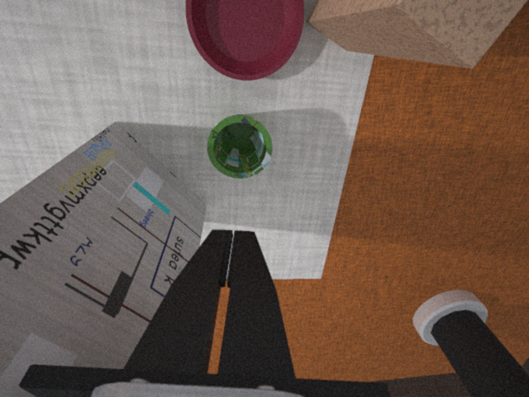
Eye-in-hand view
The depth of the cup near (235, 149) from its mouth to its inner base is 3.5 cm.
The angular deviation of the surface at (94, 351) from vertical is 0°.
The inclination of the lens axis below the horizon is 60°.
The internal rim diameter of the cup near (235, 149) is 3.9 cm.
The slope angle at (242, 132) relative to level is 0°.
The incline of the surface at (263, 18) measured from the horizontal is 0°.
